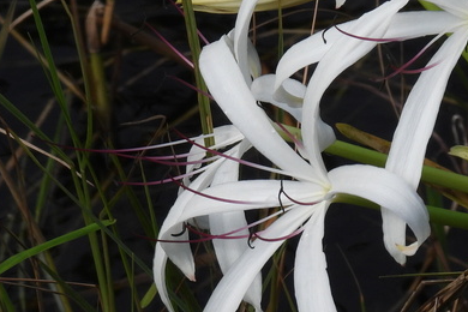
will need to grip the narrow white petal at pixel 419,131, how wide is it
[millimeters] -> 10 mm.
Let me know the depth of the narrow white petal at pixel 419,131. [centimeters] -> 53 cm.
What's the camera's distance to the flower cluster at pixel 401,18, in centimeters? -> 54 cm.
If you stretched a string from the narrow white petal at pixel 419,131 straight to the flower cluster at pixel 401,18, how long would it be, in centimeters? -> 4 cm.
